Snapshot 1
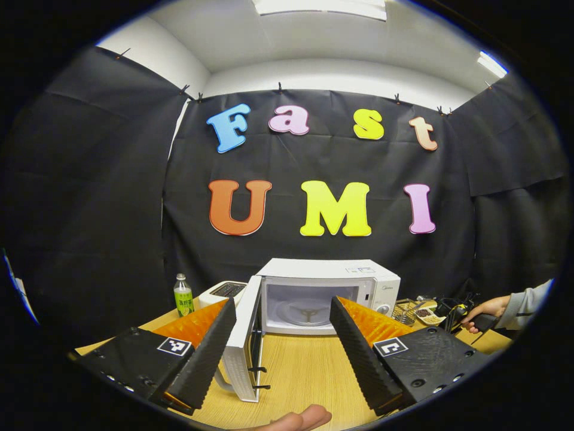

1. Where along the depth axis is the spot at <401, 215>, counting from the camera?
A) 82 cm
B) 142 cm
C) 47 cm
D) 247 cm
A
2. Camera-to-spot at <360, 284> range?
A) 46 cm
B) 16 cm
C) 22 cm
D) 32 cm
A
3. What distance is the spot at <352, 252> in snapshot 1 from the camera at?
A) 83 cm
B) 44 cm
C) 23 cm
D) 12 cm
A
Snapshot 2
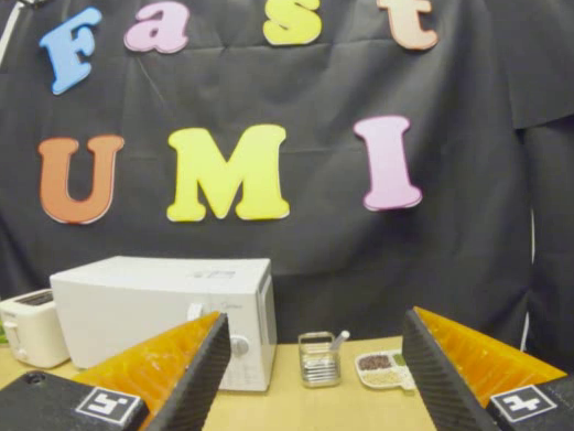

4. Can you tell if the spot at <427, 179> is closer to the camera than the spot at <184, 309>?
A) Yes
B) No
B
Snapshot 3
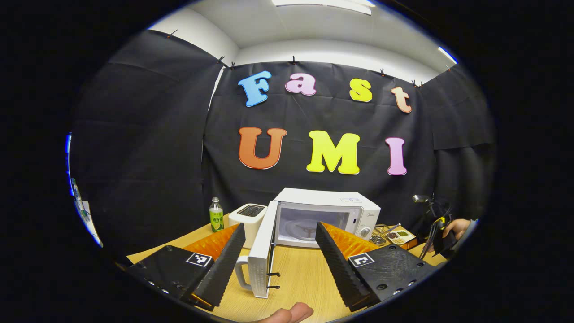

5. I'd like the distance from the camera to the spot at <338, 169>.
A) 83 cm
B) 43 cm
A
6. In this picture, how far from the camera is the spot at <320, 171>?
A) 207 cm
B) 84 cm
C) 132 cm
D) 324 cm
B
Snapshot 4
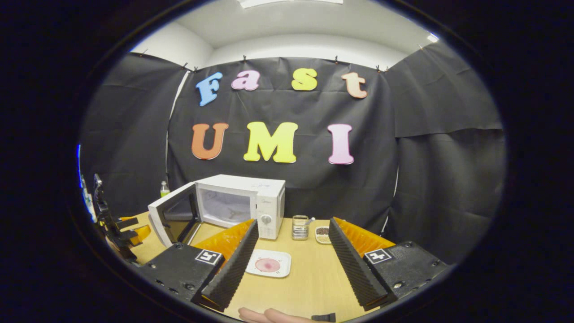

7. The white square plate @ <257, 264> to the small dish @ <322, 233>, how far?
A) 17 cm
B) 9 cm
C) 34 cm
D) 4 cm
C
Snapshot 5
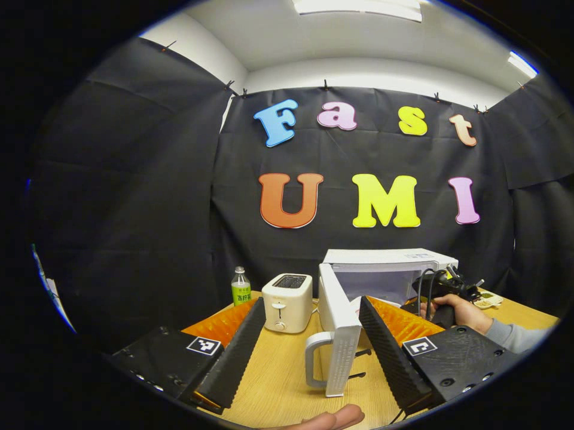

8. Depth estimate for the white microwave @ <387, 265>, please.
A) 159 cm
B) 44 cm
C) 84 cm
B
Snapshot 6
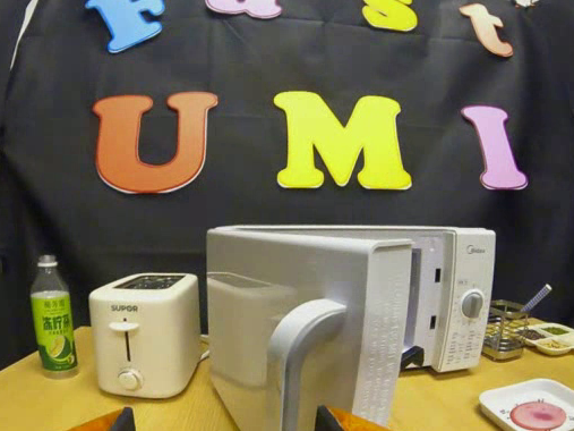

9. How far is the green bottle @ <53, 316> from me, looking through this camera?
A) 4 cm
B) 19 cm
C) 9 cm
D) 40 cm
D
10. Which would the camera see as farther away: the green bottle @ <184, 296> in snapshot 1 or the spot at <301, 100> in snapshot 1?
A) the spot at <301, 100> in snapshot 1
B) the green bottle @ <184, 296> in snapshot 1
A
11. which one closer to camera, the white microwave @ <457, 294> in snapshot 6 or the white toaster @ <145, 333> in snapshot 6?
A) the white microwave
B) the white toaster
B
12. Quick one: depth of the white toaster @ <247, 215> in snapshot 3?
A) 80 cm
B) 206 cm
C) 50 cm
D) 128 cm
C
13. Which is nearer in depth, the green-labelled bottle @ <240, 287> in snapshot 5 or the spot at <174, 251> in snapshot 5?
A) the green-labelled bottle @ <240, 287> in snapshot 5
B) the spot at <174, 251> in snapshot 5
A
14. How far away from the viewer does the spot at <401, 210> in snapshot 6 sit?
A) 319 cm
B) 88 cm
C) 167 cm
B
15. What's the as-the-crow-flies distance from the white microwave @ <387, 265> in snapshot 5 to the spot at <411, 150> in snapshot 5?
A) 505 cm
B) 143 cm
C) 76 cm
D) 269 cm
C
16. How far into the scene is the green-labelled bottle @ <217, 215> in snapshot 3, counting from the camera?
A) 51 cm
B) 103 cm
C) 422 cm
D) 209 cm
A
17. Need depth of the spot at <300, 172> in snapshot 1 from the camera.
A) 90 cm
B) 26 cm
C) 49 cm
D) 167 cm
A
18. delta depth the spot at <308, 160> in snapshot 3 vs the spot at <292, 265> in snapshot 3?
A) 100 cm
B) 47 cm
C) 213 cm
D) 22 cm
B
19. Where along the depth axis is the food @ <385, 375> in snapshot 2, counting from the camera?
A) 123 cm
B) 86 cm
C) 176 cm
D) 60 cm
D
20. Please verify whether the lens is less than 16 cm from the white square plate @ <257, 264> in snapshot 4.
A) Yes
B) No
B
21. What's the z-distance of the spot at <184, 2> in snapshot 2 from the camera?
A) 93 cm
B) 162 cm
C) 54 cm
A
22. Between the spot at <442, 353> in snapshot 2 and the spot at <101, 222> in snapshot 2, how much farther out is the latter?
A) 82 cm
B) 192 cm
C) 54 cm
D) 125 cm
A
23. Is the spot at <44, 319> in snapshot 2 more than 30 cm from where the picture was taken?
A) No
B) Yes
B
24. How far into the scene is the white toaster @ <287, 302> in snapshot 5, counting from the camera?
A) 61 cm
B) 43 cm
B
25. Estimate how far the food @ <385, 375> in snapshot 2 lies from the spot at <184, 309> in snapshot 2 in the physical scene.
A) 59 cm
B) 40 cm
B
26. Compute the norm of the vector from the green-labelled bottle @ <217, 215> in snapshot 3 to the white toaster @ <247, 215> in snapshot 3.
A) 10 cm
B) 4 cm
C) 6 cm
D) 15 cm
D
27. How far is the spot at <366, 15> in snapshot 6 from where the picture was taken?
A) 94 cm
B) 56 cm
A
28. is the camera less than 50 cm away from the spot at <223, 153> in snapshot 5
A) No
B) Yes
A
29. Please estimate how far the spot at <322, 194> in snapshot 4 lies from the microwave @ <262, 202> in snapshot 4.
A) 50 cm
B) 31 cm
A
